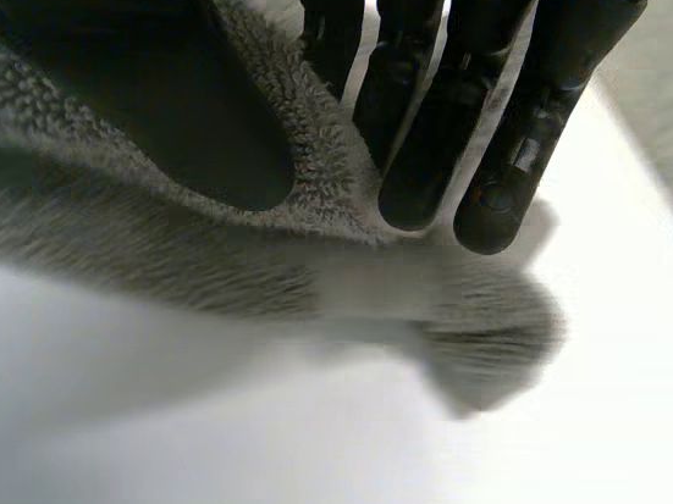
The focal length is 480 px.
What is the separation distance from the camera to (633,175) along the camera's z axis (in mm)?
546

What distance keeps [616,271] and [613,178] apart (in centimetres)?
13.1

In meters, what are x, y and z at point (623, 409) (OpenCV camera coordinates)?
(0.221, 0.122, 0.369)

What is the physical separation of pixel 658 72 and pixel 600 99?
0.232ft

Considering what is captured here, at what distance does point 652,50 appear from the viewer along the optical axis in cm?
58.7

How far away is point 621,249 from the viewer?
46.0 cm

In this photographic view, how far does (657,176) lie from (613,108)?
0.104 metres

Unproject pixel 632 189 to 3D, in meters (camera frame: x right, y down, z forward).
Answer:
(0.328, -0.069, 0.526)

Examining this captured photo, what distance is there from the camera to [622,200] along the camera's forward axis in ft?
1.648

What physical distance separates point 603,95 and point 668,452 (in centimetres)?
44.1

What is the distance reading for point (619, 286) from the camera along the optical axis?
434 millimetres

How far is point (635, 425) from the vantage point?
368 millimetres

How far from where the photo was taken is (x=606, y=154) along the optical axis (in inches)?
21.06

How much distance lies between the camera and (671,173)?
1.889 feet

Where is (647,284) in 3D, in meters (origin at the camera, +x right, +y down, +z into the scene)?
(0.300, 0.032, 0.458)

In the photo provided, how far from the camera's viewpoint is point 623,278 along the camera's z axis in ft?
1.448
